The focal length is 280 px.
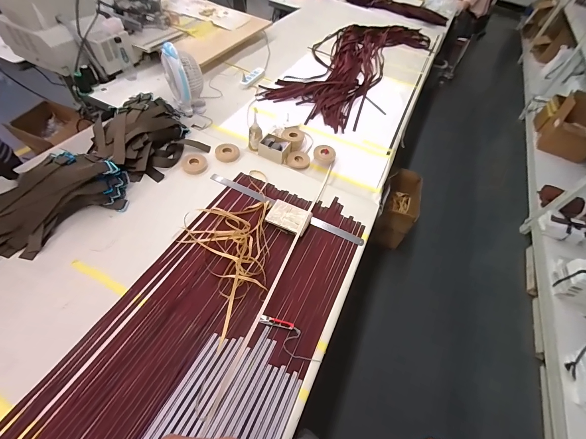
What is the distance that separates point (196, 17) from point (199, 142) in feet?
3.828

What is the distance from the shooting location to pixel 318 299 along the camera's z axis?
83.0cm

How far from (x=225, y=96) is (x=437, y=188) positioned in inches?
71.62

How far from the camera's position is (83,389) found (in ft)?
2.096

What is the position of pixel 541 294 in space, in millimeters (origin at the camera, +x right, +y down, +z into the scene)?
(1560, 472, 1727)

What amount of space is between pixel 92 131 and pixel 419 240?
217.9cm

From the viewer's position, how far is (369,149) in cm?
135.2

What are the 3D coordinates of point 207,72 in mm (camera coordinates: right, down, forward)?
(-473, -813, 1524)

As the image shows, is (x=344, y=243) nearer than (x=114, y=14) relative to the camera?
Yes

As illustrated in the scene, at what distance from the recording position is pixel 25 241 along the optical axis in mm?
818

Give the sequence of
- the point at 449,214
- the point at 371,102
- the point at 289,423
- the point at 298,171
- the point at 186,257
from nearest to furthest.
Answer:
the point at 289,423, the point at 186,257, the point at 298,171, the point at 371,102, the point at 449,214

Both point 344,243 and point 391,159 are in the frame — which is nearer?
point 344,243

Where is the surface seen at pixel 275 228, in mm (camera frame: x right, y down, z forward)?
(-60, 31, 982)

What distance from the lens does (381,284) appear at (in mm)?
1701

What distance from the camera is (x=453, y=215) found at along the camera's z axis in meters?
2.148

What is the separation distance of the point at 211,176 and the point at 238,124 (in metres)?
0.388

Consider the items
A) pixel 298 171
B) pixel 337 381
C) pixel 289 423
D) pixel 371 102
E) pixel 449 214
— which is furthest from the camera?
pixel 449 214

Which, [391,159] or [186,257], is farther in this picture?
[391,159]

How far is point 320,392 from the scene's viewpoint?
1459mm

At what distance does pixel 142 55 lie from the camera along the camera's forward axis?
1.556m

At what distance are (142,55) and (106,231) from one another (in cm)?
118.7

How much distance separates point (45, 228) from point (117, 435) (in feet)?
2.077

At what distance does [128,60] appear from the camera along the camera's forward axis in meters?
1.450
